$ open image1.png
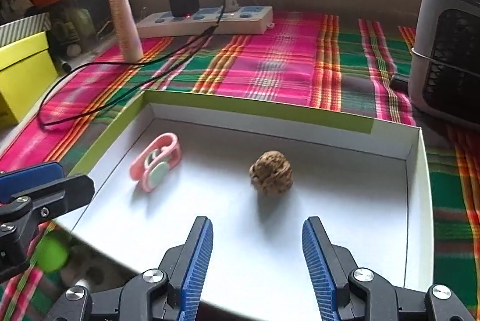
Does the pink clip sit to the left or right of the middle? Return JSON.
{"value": "left"}
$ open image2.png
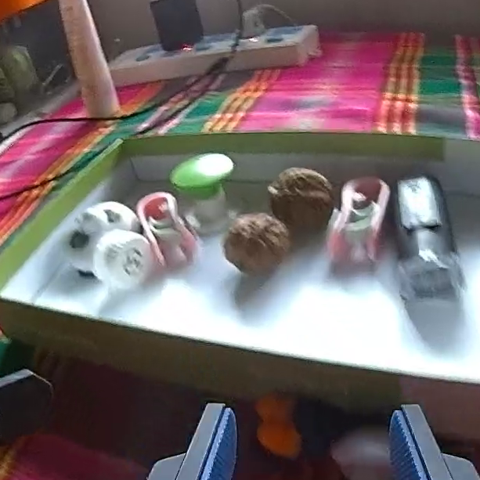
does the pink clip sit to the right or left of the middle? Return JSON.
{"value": "right"}
